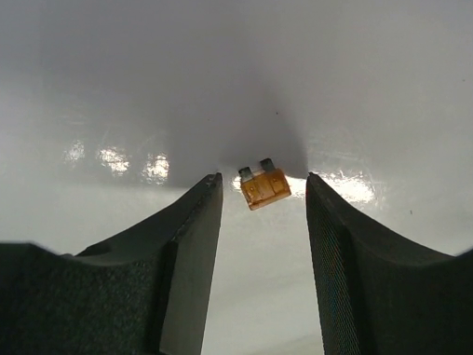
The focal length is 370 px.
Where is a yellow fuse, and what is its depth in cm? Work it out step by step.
Position in the image: (264, 186)
Edges: (242, 191), (283, 174)
Size in the image = sqrt((283 - 242)^2 + (191 - 174)^2) = 44 px
Actual size: about 1.9 cm
Distance from the camera = focal length * actual size / size in the image = 370 * 1.9 / 44 = 16.0 cm
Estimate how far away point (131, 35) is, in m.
0.13
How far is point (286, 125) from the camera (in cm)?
14.7
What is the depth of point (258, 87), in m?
0.14
